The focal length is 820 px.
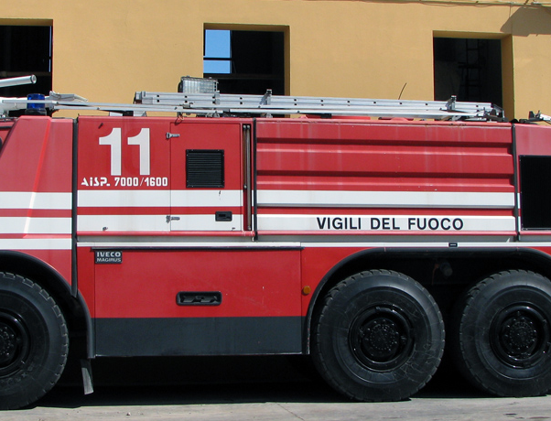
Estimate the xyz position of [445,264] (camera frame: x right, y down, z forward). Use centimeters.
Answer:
(184, 59, 906)

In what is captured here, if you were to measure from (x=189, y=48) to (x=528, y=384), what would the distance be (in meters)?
5.78

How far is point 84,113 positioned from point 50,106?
7.49 feet

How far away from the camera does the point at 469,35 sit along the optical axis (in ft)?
37.7

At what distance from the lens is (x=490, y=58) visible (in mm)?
13724

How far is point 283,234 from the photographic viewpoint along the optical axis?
8.51 m

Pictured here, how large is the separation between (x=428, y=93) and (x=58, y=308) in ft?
19.0

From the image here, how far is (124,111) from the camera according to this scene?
335 inches

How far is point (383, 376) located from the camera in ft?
28.5

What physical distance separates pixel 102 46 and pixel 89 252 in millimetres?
3450

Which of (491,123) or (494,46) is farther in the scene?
(494,46)

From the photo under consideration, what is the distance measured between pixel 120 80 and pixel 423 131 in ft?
13.2

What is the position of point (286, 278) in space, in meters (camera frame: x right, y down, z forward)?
(0.12, 0.70, 8.52)

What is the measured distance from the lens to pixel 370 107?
878 cm

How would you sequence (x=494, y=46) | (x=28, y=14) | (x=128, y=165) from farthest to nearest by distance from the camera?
1. (x=494, y=46)
2. (x=28, y=14)
3. (x=128, y=165)

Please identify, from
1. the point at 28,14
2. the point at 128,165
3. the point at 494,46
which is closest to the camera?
the point at 128,165

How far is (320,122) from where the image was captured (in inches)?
340

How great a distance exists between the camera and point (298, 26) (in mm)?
10934

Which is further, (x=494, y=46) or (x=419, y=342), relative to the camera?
(x=494, y=46)

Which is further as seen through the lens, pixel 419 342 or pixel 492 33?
pixel 492 33

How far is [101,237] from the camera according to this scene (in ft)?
27.0

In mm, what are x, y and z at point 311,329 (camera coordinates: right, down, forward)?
(377, 1251, 8729)

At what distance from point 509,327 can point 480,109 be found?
2.39 m
